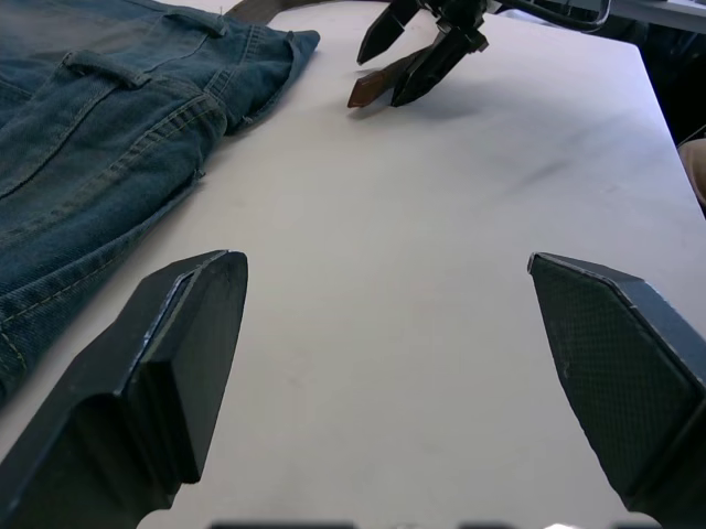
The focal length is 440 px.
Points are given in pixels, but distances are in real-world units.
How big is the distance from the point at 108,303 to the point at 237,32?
302 millimetres

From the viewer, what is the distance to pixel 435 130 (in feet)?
1.007

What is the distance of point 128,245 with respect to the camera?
0.204 metres

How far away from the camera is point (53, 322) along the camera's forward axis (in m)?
0.170

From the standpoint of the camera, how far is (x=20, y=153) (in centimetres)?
23.3

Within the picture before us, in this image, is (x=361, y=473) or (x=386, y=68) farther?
(x=386, y=68)

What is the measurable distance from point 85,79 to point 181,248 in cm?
16.7

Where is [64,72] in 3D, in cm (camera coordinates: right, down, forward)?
(-19.5, -12.8, 28.7)

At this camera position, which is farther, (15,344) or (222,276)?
(15,344)

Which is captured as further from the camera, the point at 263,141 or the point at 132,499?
the point at 263,141

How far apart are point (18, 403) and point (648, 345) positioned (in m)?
0.187

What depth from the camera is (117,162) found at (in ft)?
0.766

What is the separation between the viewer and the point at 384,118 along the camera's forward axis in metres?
0.314

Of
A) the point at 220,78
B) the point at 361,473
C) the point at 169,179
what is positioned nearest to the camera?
the point at 361,473

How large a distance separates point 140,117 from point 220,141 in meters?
0.049

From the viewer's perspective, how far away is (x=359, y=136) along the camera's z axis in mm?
293

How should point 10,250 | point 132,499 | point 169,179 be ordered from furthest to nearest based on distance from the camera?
point 169,179, point 10,250, point 132,499

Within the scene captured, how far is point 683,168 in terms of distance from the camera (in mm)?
306

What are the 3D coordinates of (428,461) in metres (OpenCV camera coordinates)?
(0.025, 0.066, 0.142)

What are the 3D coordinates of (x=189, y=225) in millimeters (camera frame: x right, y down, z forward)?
(-83, -18, 218)

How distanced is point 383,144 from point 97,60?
0.652 feet

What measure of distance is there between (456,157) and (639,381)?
0.779 ft

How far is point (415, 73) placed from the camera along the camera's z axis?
331 millimetres
